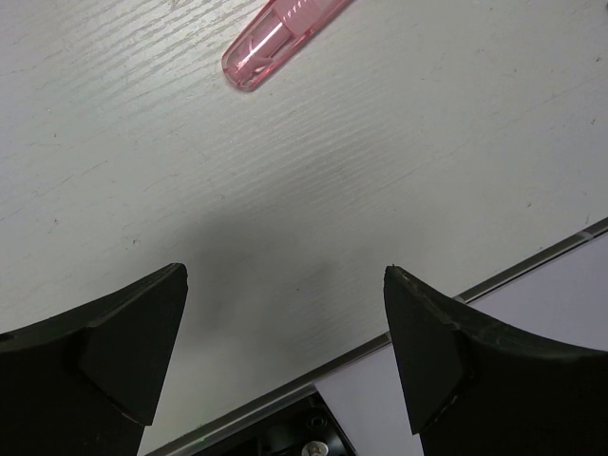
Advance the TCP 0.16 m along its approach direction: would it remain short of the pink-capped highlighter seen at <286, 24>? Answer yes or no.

no

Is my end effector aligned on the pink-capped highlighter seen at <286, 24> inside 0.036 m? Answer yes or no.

no

